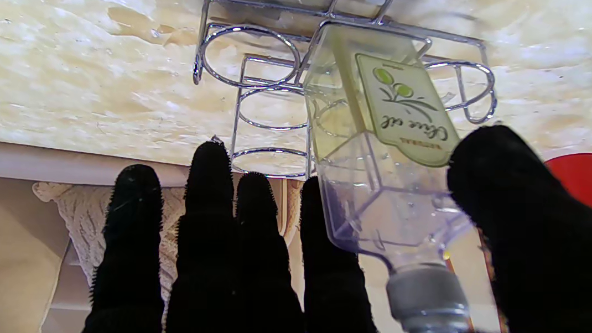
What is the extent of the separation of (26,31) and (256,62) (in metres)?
0.156

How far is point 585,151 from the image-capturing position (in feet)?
1.070

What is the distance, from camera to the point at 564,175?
332 mm

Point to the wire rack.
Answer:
(251, 25)

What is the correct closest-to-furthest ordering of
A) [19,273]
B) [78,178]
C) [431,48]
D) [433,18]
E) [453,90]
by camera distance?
1. [433,18]
2. [431,48]
3. [453,90]
4. [19,273]
5. [78,178]

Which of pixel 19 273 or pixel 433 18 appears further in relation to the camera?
pixel 19 273

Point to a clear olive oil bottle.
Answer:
(378, 137)

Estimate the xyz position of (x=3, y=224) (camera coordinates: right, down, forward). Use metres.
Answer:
(-0.345, 0.069, 0.340)

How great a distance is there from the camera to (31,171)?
37.8 centimetres

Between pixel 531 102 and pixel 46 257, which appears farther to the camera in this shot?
pixel 46 257

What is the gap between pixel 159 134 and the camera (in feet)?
1.139

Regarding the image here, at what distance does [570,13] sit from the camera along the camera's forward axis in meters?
0.161

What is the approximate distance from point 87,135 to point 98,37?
211 millimetres

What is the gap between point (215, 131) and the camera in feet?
1.093

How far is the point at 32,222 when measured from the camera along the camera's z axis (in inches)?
13.77

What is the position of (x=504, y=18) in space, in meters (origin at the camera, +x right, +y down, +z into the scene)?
(0.114, -0.081, 0.166)

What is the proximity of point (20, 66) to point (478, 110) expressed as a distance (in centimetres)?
38.1

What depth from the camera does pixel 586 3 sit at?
0.507 feet

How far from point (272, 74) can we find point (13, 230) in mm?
365
